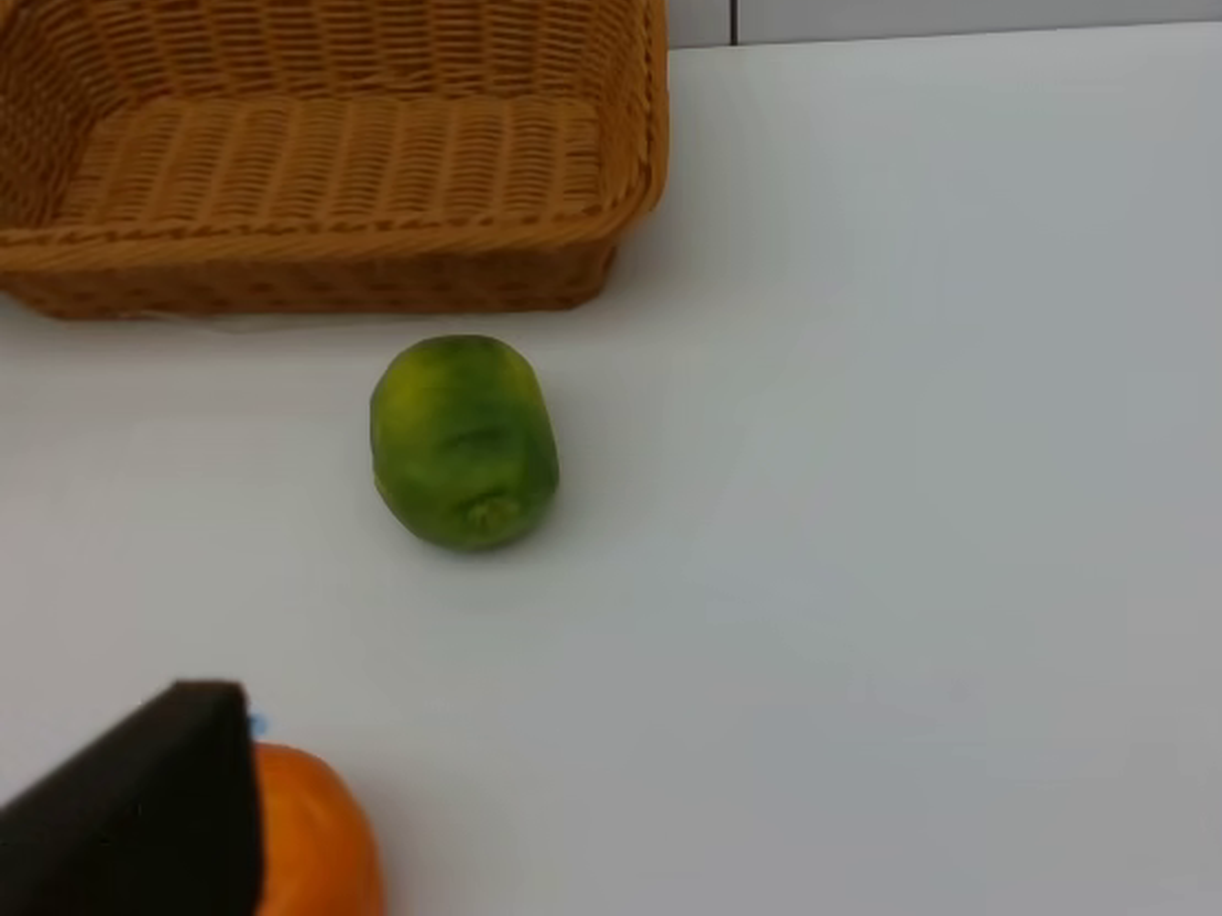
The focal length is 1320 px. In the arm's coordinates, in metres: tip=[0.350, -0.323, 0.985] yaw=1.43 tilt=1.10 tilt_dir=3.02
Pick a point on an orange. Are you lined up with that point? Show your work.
Orange: pixel (311, 837)
Spot straight below the gripper: below the picture
Error right in the picture ≈ -0.113 m
Error up in the picture ≈ 0.083 m
Picture right, in the arm's axes = (cos(yaw), sin(yaw)) = (cos(1.43), sin(1.43)) = (0.140, 0.990)
Picture up, in the arm's axes = (-sin(yaw), cos(yaw)) = (-0.990, 0.140)
Move = error right × picture right + error up × picture up = -0.113 × (0.140, 0.990) + 0.083 × (-0.990, 0.140) = (-0.098, -0.100) m
Goal = tip + move = (0.350, -0.323) + (-0.098, -0.100) = (0.252, -0.423) m
Distance to move = √((-0.098)² + (-0.100)²) = 0.140 m
Lined up (within 0.02 m)? 0.140 ≥ 0.02, so no
